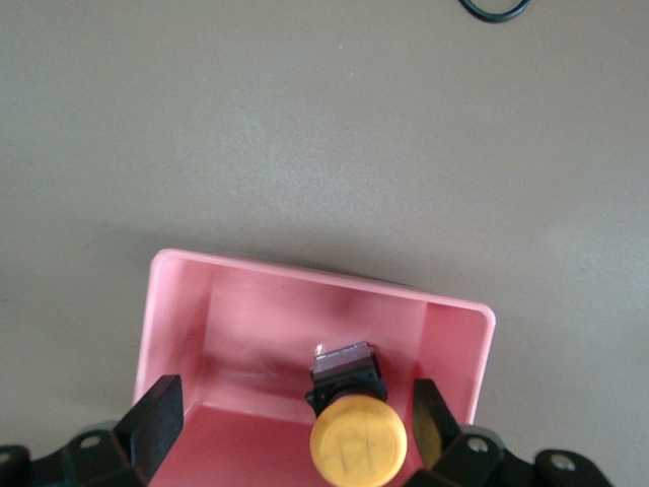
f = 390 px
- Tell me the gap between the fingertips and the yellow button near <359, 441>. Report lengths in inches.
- 1.2in
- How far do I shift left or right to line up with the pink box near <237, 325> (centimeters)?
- left: 4.1cm
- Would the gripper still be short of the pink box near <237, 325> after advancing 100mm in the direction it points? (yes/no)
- no
